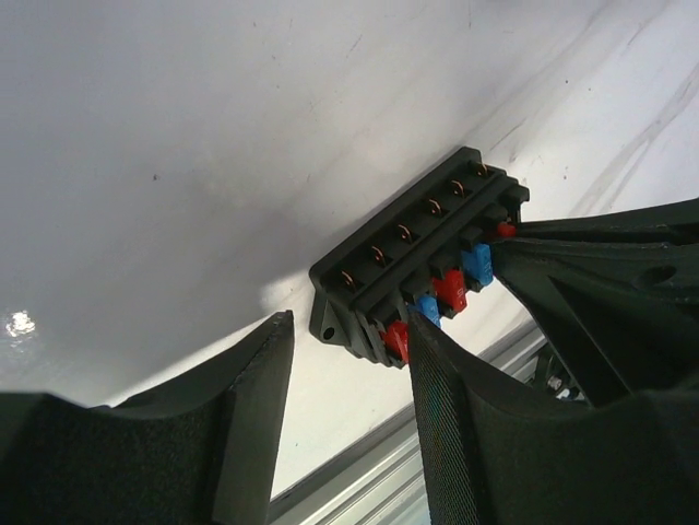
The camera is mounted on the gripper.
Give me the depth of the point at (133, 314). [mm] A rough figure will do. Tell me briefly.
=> 126 millimeters or so.
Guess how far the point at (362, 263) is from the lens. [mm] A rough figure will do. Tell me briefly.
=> The depth is 162 millimeters.
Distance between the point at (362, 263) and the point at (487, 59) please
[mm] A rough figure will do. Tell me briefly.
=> My estimate is 104 millimeters.
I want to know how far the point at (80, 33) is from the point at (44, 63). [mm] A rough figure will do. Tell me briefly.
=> Just about 10 millimeters.
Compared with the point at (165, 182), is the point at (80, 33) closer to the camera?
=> Yes.
